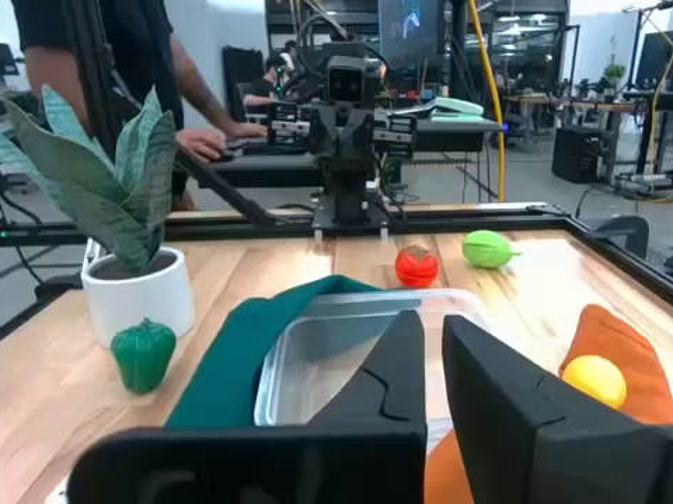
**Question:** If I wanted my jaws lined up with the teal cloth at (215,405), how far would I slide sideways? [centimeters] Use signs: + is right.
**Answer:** -11.5

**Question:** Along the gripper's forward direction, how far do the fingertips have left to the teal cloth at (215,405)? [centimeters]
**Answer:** 13.7

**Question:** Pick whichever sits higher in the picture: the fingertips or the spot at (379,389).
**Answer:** the fingertips

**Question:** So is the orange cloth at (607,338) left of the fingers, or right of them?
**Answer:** right

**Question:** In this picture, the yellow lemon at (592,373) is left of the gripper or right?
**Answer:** right

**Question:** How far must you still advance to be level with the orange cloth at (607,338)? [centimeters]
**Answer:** 24.8

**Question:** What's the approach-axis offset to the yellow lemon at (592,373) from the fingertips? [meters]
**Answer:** 0.191

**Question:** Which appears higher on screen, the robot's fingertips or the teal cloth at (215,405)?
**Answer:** the robot's fingertips

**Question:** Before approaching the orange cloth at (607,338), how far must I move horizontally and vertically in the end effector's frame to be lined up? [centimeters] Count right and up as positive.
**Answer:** 18.6, -14.9

